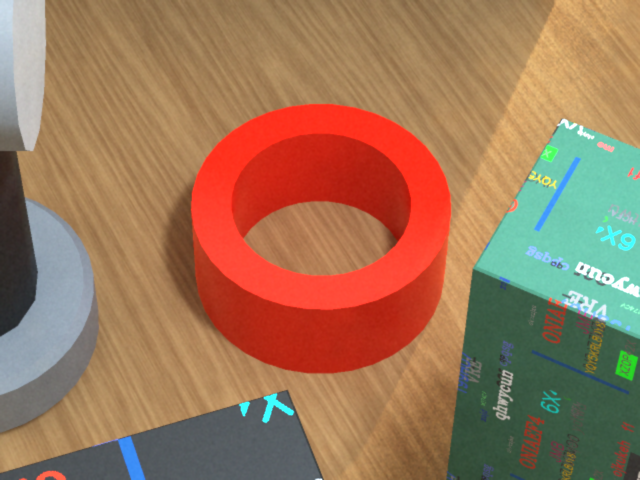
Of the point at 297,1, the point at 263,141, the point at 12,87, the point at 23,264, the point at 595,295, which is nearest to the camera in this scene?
the point at 595,295

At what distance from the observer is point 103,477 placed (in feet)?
2.01

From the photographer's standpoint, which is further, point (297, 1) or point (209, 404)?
point (297, 1)

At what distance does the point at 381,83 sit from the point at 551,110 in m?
0.08

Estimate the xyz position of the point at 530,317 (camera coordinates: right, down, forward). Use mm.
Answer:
(66, 24, 616)

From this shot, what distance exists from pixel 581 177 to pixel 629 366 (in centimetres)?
6.5

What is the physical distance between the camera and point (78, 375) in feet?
2.71

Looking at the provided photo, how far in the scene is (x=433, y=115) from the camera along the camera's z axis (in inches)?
36.36

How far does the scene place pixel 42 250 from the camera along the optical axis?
83.1cm

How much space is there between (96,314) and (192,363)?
4.6 cm

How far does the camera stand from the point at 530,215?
62.3 cm

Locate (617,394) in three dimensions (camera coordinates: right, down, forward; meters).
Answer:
(0.094, 0.049, 0.624)

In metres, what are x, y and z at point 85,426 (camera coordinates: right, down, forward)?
(-0.098, 0.078, 0.820)

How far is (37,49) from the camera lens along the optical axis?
2.347 feet

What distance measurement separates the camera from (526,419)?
0.66 meters

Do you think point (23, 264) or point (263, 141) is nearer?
point (23, 264)

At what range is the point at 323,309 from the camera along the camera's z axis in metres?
0.80

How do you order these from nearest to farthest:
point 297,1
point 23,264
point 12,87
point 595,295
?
point 595,295, point 12,87, point 23,264, point 297,1

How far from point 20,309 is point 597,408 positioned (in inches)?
10.71

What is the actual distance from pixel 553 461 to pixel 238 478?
0.394ft

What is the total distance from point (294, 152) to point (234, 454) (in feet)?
0.87

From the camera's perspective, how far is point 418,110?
3.036 feet

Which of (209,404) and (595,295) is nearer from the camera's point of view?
(595,295)
